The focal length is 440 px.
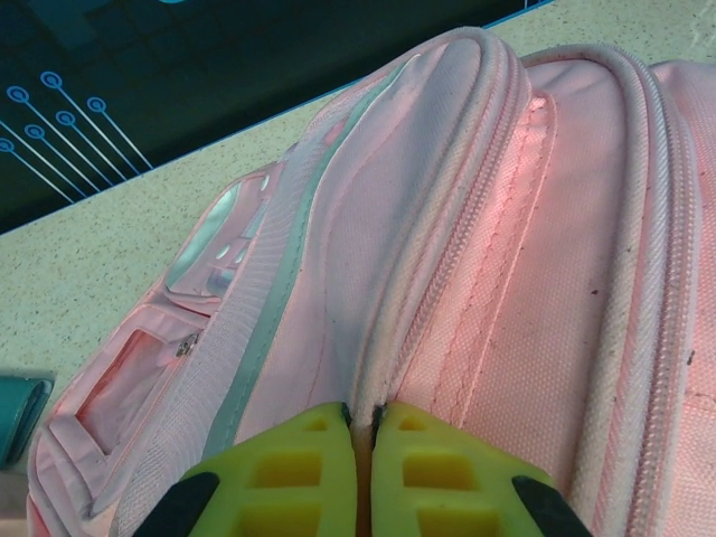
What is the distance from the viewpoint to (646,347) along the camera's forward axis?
86 millimetres

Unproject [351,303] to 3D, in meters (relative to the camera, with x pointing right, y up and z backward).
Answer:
(-0.001, -0.009, -0.105)

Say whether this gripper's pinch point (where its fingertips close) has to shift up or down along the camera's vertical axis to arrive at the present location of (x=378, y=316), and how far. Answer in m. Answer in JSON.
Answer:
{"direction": "up", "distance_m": 0.024}

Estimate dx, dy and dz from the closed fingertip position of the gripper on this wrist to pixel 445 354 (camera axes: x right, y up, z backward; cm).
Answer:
(1.8, 1.5, -0.2)

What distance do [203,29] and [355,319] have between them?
1.474 ft

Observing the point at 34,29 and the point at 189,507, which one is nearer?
the point at 189,507

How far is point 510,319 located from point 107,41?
48.5 centimetres

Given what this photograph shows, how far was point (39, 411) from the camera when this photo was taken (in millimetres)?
381

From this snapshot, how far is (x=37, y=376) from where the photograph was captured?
0.405 metres

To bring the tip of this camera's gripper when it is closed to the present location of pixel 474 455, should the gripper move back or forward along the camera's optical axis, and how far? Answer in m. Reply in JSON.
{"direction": "back", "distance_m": 0.026}

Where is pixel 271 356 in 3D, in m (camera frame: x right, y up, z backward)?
(-0.026, -0.026, -0.129)

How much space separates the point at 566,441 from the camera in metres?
0.084

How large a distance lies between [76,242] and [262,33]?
1.018 ft

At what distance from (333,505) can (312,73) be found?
525mm

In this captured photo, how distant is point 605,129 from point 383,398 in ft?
0.309

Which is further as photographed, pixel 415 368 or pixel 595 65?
pixel 595 65

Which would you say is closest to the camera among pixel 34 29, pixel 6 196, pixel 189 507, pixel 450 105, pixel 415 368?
pixel 189 507

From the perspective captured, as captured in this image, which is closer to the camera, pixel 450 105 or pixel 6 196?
pixel 450 105

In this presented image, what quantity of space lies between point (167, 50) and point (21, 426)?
37.8 centimetres

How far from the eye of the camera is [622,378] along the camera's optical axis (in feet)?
0.277

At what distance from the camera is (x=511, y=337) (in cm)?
9.8

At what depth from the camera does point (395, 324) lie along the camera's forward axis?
0.089 metres

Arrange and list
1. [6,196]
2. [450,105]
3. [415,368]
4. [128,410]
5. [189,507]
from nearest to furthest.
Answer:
[189,507]
[415,368]
[450,105]
[128,410]
[6,196]

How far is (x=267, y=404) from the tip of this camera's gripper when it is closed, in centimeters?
4.0

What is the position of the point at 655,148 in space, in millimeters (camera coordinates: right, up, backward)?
(73, 30, -106)

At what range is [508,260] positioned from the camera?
0.106 m

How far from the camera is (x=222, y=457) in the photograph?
6.7 centimetres
